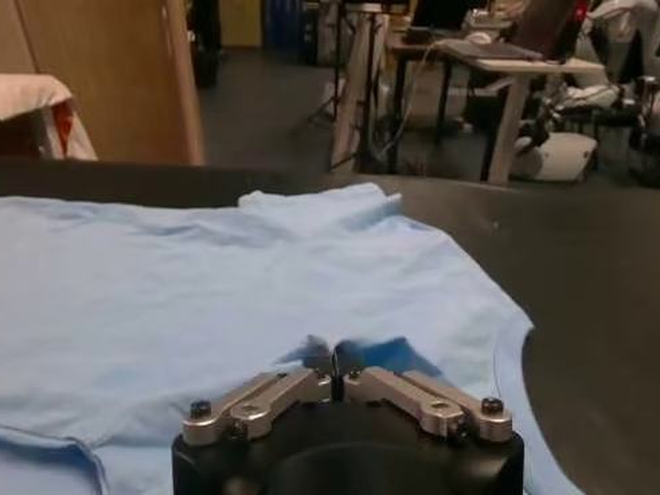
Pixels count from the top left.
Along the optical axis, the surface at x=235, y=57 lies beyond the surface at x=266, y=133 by two hundred eighty-eight centimetres.
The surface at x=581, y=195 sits fifty-two centimetres from the camera.
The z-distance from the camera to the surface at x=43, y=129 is one hundred eleven centimetres.
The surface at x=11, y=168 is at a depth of fifty-five centimetres.
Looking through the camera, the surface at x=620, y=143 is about three hundred ten centimetres away.
